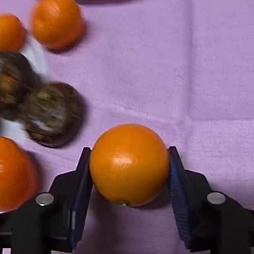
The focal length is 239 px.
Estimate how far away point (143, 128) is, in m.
0.109
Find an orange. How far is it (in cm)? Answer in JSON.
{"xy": [129, 164], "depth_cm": 9.4}
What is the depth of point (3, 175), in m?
0.103
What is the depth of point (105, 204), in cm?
11.8
